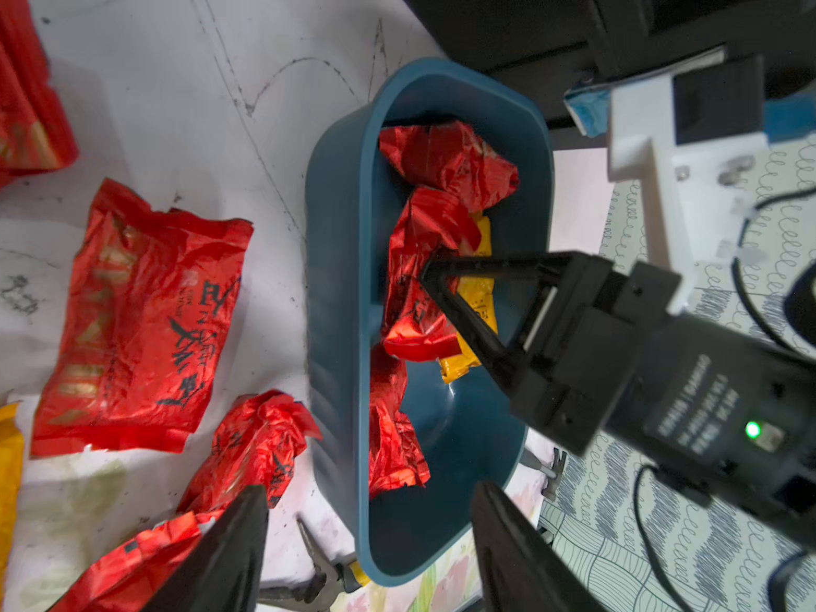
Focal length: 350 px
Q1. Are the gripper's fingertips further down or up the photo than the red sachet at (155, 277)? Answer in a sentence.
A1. The gripper's fingertips are further down in the photo.

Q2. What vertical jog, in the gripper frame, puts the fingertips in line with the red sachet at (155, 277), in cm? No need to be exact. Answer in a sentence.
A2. Shift 4 cm up.

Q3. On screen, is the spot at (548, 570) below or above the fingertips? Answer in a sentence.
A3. In the camera image, the spot at (548, 570) is below the fingertips.

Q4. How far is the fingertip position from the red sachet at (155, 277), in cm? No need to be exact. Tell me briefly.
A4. About 10 cm straight-line.

